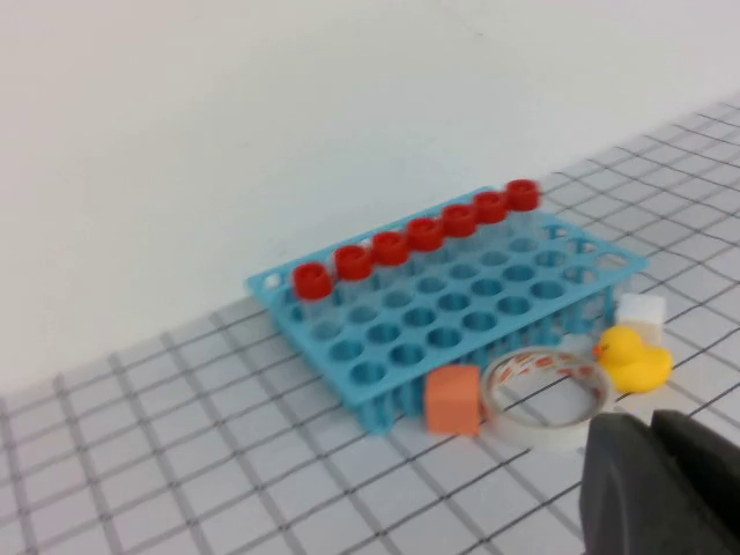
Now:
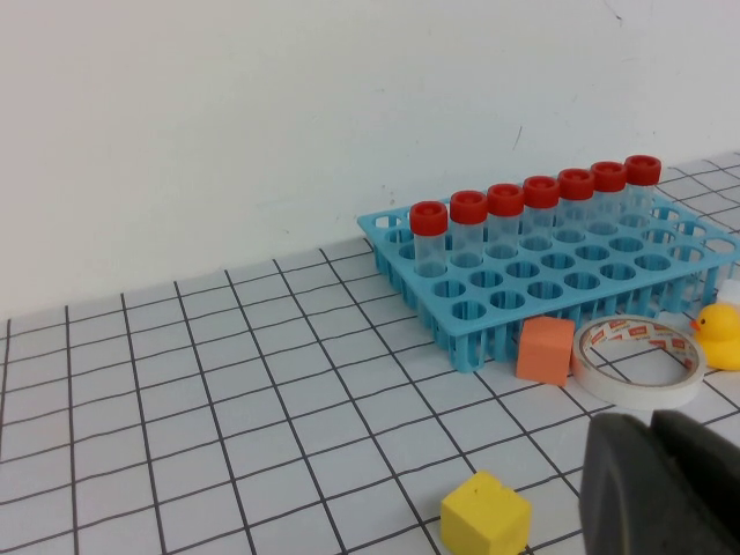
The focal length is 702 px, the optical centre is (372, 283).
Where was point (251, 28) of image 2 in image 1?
[96, 99]
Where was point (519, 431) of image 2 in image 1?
[436, 497]
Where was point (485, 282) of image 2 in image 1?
[382, 337]
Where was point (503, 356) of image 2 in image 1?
[413, 412]
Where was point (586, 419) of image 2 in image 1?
[503, 470]
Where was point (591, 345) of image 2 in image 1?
[500, 383]
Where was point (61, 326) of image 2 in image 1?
out of view
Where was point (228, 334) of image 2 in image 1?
[118, 432]
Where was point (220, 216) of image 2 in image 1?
[95, 299]
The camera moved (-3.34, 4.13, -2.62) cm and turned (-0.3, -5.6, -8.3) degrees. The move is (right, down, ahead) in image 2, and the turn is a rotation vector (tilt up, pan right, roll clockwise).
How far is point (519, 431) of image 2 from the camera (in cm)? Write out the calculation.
Match in image 1: (436, 497)
Lens distortion: small
With the camera's turn undone = (436, 497) rotated by (0.3, 5.6, 8.3) degrees = (474, 508)
Parallax in y = 508 - 431 = 77 px
Pixels from centre = 508 - 283 = 225 px
Depth = (focal length · move down - pixels from centre · move ahead) / parallax = (702 · 4.13 - 225 · (-2.62)) / 77 = (2899.26 - (-589.5)) / 77 = 3488.76 / 77 = 45.3 cm
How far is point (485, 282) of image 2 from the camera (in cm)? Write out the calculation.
Match in image 1: (382, 337)
Lens distortion: small
With the camera's turn undone = (382, 337) rotated by (0.3, 5.6, 8.3) degrees = (443, 339)
Parallax in y = 339 - 282 = 57 px
Pixels from centre = 339 - 283 = 56 px
Depth = (focal length · move down - pixels from centre · move ahead) / parallax = (702 · 4.13 - 56 · (-2.62)) / 57 = (2899.26 - (-146.72)) / 57 = 3045.98 / 57 = 53.4 cm
